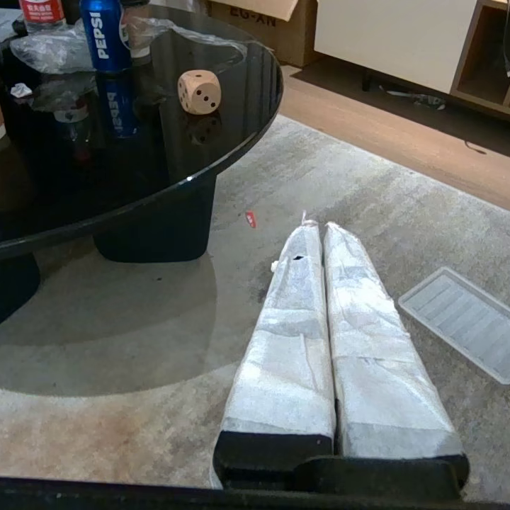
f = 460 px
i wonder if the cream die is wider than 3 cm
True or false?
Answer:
True
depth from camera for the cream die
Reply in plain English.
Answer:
Looks like 63.1 cm.
